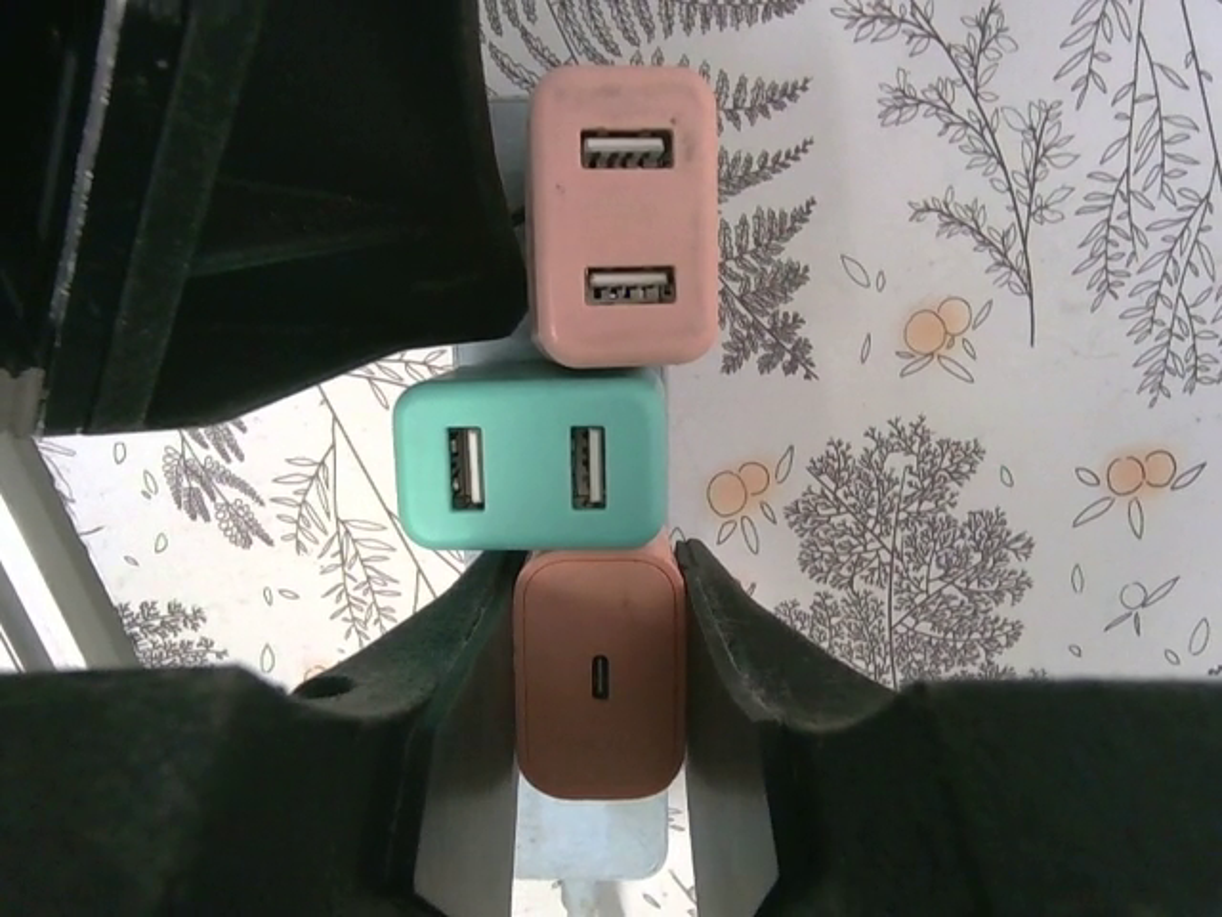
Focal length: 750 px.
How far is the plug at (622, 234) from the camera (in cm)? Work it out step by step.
Physical span ~ 3.9 cm
Edge pixels: (622, 67), (622, 365)
Span in the image = 365 - 67 = 298 px
Distance from the camera = focal length * physical span / span in the image = 750 * 3.9 / 298 = 9.8 cm
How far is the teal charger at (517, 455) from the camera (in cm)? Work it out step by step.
Physical span ~ 3.9 cm
Edge pixels: (396, 455), (665, 455)
Span in the image = 665 - 396 = 269 px
Distance from the camera = focal length * physical span / span in the image = 750 * 3.9 / 269 = 10.9 cm
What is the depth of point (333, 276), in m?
0.10
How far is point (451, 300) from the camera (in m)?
0.12
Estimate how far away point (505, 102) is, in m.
0.14
